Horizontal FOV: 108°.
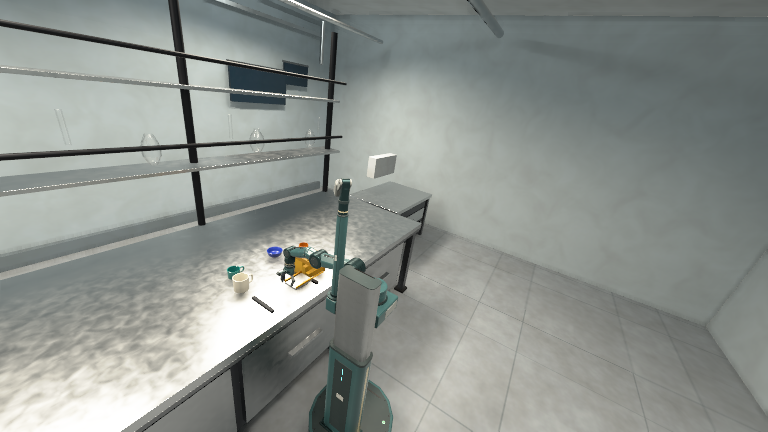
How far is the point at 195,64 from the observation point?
11.649 ft

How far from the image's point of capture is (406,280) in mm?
3535

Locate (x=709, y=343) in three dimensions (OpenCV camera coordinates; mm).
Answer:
(3791, 1485, 3254)

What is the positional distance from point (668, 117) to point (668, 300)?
2332 millimetres

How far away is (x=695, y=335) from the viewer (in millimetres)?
3353

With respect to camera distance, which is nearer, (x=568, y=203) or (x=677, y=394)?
(x=677, y=394)

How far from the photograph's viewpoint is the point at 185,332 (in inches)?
54.71

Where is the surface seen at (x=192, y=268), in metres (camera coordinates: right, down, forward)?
(-1.257, 0.345, 1.834)

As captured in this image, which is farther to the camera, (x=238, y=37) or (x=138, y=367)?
(x=238, y=37)

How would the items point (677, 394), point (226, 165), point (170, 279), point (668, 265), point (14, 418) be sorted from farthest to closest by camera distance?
point (668, 265)
point (677, 394)
point (226, 165)
point (170, 279)
point (14, 418)

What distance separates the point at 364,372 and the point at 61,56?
12.882 ft

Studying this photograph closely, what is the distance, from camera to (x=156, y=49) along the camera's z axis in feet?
5.312

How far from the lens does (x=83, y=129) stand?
9.539 feet

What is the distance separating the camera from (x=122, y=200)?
11.065 ft

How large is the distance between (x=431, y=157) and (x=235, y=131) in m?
3.160

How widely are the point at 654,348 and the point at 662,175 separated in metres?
2.005

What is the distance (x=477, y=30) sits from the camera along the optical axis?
13.080ft

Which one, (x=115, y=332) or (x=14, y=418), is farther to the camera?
(x=115, y=332)

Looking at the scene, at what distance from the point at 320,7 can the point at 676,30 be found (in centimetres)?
486.7

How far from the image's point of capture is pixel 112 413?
1.034 meters

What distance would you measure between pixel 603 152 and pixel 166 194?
5782 millimetres

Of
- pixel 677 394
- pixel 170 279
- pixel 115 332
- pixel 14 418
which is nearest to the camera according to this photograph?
pixel 14 418

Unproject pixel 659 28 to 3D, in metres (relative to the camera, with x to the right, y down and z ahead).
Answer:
(3.030, -2.062, 3.073)
